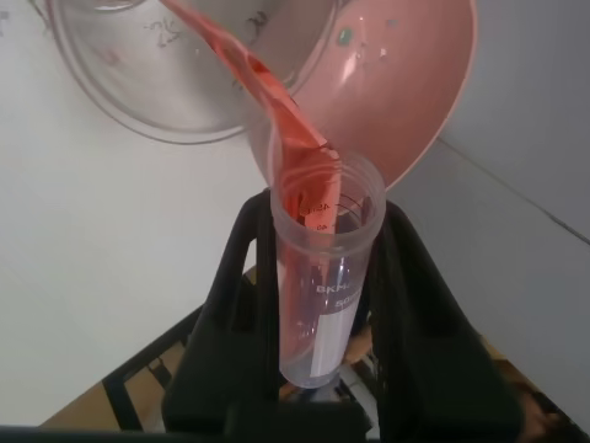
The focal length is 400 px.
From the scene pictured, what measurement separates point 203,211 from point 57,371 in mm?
179

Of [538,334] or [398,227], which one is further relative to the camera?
[538,334]

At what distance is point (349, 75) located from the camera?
278 mm

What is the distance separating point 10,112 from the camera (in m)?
0.179

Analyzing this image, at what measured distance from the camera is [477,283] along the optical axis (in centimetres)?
49.6

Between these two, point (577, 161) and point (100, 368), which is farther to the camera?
point (100, 368)

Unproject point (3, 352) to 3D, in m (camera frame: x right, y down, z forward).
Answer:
(-0.201, 0.090, 0.268)

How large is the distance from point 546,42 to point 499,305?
313mm

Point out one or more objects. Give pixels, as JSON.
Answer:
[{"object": "red stream", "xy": [253, 85]}, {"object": "beaker", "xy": [143, 74]}]

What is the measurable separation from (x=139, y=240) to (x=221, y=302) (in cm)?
21.4

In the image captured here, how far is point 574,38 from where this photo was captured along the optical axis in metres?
0.253

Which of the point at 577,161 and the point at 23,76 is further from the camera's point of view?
the point at 577,161

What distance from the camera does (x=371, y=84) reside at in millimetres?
286

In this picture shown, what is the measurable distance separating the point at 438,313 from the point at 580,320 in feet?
1.358

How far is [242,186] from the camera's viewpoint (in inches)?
12.06

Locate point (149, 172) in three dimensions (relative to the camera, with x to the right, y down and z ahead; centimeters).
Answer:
(-9.1, -3.0, 24.7)

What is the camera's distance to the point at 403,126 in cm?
29.0

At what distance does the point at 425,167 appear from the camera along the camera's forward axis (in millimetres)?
482
